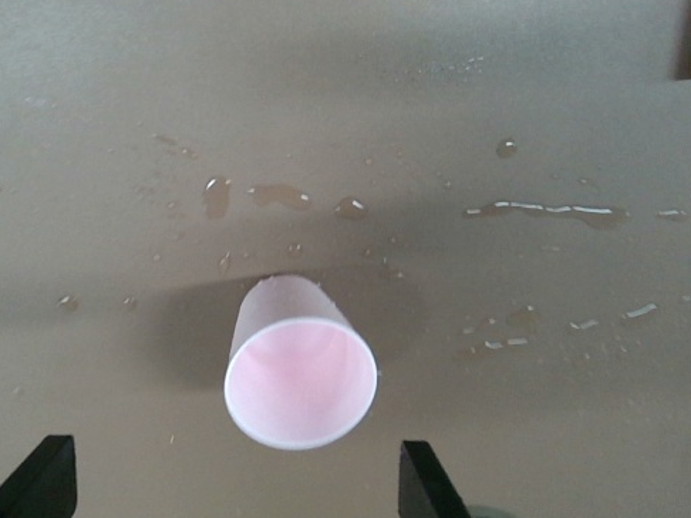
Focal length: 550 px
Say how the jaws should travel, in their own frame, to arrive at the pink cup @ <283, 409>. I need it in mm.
Go 16 mm right, 33 mm down and 144 mm forward.
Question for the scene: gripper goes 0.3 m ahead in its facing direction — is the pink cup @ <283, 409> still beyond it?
no
